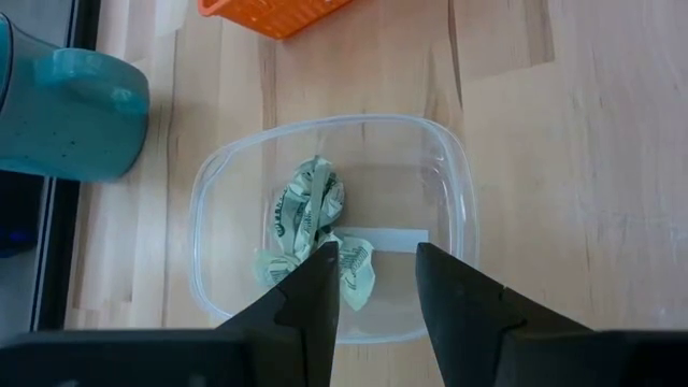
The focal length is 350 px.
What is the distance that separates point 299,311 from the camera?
0.064 m

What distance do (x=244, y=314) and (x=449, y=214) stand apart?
0.434ft

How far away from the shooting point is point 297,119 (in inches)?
8.94

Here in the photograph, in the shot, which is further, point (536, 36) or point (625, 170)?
point (536, 36)

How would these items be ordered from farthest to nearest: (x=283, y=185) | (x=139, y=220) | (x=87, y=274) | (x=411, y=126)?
1. (x=87, y=274)
2. (x=139, y=220)
3. (x=283, y=185)
4. (x=411, y=126)

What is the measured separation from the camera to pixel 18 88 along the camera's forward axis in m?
0.218

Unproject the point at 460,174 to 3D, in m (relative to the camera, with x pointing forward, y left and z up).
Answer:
(0.175, -0.057, 0.011)

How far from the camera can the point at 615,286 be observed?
14.1cm

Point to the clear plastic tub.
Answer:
(392, 188)

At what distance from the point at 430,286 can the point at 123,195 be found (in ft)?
1.001

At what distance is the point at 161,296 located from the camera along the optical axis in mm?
263

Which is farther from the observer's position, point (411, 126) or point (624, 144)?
point (411, 126)

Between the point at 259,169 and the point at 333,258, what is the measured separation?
0.157m

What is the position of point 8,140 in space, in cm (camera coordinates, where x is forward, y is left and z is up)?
(22.5, 22.1, 3.7)

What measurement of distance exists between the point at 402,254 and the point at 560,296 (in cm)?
7.3

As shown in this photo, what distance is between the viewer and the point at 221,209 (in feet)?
0.810

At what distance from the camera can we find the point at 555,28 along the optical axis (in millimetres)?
165

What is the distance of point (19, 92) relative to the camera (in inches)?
8.62
